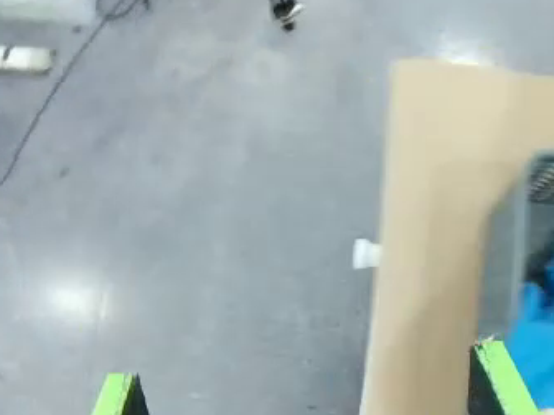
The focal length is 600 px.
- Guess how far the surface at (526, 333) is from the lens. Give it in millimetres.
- Estimated at 350 millimetres.
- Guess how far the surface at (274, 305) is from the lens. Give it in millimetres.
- Estimated at 1375 millimetres.
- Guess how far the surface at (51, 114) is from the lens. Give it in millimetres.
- Estimated at 1515 millimetres.
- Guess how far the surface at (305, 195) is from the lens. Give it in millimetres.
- Estimated at 1412 millimetres.
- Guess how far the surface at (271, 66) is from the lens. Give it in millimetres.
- Estimated at 1476 millimetres.
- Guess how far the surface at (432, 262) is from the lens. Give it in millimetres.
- Estimated at 500 millimetres.
